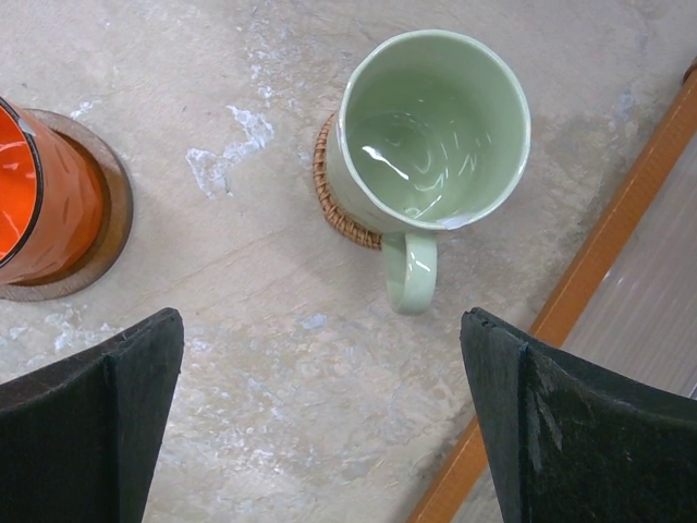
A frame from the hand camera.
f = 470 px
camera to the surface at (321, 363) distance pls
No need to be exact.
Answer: 0.29 m
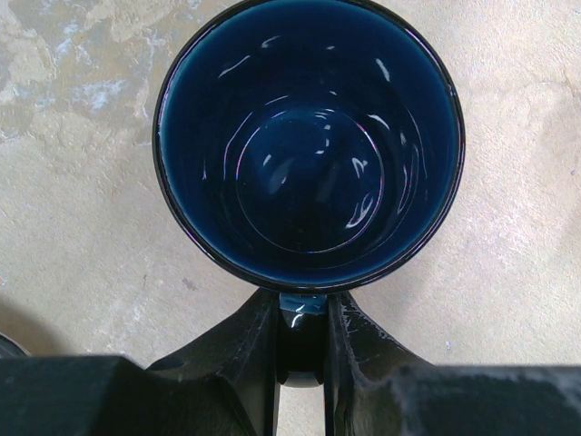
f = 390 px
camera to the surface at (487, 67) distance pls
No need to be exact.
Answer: 0.21 m
